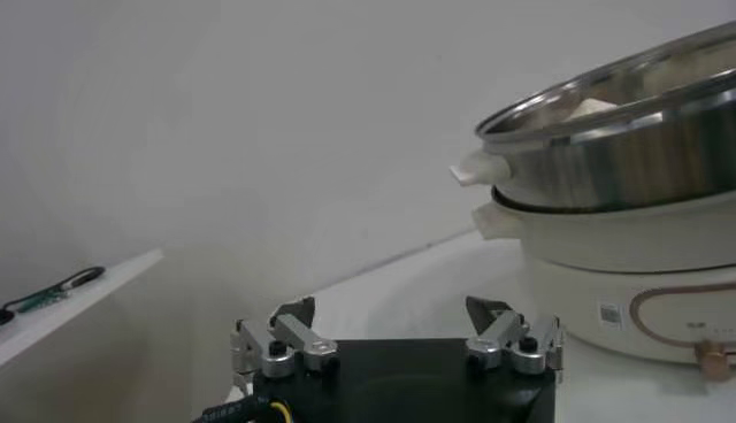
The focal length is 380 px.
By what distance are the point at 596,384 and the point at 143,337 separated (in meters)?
0.830

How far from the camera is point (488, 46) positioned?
65.6cm

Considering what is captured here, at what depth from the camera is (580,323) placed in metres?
0.346

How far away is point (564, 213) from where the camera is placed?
0.298m

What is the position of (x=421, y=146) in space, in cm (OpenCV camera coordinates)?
(9.5, -12.3, 70.4)

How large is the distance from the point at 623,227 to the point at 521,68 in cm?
48.4

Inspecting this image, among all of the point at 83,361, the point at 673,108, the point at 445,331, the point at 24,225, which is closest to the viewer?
the point at 673,108

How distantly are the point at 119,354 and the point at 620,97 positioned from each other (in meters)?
1.010

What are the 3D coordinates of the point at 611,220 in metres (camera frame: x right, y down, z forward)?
(0.178, 0.005, 0.276)

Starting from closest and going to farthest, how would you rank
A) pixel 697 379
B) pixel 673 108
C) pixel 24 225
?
pixel 673 108 < pixel 697 379 < pixel 24 225

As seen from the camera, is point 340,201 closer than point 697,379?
No

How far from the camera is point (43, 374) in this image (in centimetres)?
80.8

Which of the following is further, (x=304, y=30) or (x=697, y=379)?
(x=304, y=30)

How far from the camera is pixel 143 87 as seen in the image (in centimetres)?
64.5

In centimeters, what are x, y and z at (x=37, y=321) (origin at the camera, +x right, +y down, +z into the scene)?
(-42.5, 13.8, 47.8)

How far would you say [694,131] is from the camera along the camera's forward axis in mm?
227

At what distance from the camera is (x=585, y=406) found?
1.006ft

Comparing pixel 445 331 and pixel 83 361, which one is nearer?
pixel 445 331

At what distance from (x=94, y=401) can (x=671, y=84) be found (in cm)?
118.2

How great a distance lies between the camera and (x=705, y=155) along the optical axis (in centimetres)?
22.9

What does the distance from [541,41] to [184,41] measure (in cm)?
61.0

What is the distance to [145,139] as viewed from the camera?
670mm

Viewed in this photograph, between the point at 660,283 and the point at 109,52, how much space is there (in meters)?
0.805
